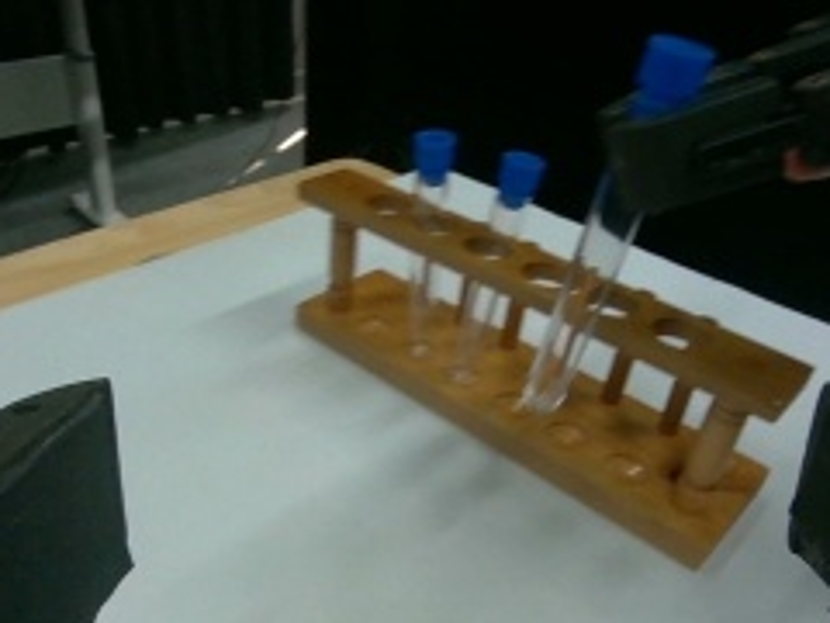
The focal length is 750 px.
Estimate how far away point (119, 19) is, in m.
2.069
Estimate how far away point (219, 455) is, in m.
0.335
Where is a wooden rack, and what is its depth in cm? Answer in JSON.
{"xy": [658, 472], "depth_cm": 32.4}
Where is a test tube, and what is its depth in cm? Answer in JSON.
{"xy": [676, 57], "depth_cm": 18.6}
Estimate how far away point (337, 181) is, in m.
0.374
